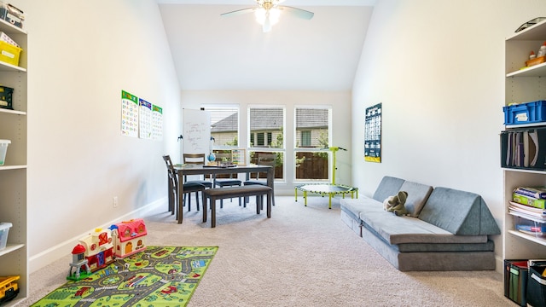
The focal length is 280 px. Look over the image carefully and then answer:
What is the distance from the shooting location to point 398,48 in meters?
3.93

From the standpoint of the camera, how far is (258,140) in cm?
636

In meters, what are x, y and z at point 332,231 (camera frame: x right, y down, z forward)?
(0.75, 0.98, 3.48)

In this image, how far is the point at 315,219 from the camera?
13.4 feet

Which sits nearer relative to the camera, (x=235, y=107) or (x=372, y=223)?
(x=372, y=223)

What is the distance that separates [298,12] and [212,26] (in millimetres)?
2172

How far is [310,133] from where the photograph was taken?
6.38m

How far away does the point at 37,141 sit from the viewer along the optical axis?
7.47 ft

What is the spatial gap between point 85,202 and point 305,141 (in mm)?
4481

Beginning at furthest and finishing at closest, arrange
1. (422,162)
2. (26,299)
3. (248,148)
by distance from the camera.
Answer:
(248,148) > (422,162) > (26,299)

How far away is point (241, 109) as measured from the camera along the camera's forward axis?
20.4 ft

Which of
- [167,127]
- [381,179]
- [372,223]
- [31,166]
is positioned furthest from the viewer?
[167,127]

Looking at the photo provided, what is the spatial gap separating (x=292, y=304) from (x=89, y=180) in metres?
2.49

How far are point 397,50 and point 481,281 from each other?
307 centimetres

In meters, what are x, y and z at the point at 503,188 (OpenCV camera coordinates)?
(1.61, 0.25, 1.92)

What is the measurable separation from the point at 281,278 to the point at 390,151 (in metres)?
2.84

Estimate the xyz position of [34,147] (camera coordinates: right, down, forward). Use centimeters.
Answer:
(-195, -5, 225)

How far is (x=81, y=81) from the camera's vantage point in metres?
2.80

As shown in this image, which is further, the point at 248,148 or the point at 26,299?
the point at 248,148

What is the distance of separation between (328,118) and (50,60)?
5.12 meters

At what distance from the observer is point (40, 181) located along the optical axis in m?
2.32

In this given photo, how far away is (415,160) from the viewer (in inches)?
139

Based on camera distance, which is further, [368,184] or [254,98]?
[254,98]
